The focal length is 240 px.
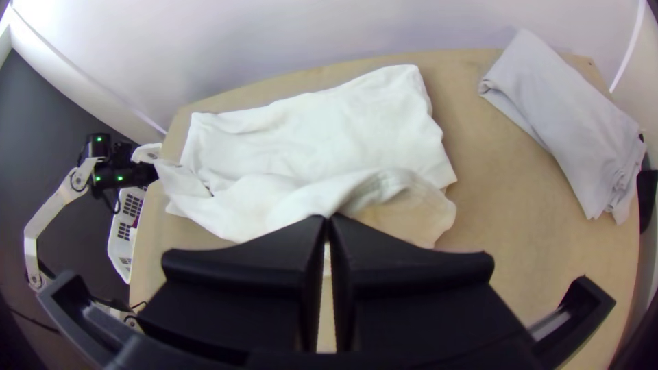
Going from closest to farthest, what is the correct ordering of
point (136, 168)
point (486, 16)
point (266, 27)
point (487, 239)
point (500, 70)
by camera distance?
point (487, 239)
point (500, 70)
point (486, 16)
point (136, 168)
point (266, 27)

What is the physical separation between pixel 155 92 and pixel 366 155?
0.911 meters

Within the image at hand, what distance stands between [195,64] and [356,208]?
726 mm

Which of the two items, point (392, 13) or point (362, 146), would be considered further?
point (392, 13)

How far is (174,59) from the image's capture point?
1.913 feet

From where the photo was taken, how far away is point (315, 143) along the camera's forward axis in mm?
369

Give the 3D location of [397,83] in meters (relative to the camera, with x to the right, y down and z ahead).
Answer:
(0.096, -0.105, 0.315)

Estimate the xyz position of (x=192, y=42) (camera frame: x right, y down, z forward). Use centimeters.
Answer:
(-38.5, -32.1, 52.2)

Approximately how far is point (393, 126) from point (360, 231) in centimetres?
24.8

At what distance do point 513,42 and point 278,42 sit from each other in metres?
0.498

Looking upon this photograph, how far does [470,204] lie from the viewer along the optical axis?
24.7 centimetres

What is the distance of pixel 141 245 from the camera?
0.521m

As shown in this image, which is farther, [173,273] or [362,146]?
[362,146]

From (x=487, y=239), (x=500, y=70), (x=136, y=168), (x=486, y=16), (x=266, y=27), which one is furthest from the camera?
(x=266, y=27)

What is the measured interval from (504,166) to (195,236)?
56.3cm

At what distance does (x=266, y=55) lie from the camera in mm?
562

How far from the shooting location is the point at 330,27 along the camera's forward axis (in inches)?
17.95

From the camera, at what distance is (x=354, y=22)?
433 millimetres

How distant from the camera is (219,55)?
0.569m

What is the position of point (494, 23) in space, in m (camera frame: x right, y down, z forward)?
(0.334, -0.271, 0.331)

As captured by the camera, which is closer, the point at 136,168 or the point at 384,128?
the point at 384,128

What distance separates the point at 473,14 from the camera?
333 millimetres

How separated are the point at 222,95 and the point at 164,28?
278 millimetres
